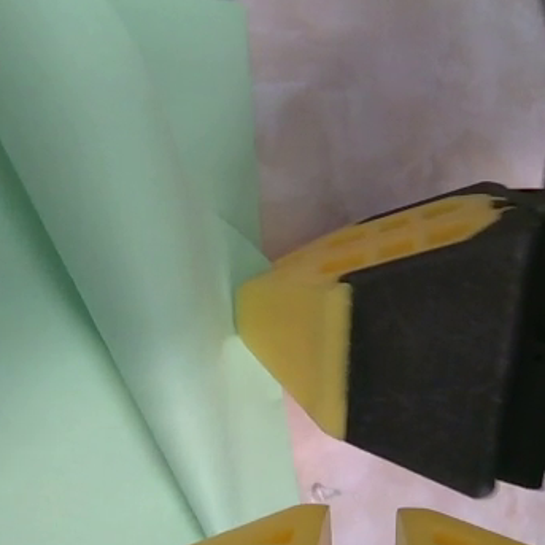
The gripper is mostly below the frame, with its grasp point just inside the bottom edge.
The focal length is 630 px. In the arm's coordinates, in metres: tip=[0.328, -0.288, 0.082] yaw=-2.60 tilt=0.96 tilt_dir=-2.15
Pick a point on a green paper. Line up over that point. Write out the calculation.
Green paper: pixel (18, 483)
Going straight down, the gripper lands at: (130, 450)
Error right in the picture ≈ -0.023 m
Error up in the picture ≈ -0.001 m
Picture right, in the arm's axes = (cos(yaw), sin(yaw)) = (cos(-2.60), sin(-2.60)) = (-0.857, -0.516)
Picture up, in the arm's axes = (-sin(yaw), cos(yaw)) = (0.516, -0.857)
Move = error right · picture right + error up · picture up = -0.023 · (-0.857, -0.516) + (-0.001) · (0.516, -0.857) = (0.019, 0.013) m
New position = tip + move = (0.328, -0.288) + (0.019, 0.013) = (0.347, -0.275) m
Length of the move = √(0.019² + 0.013²) = 0.023 m
Lined up to begin with (within 0.02 m)? 0.023 ≥ 0.02, so no
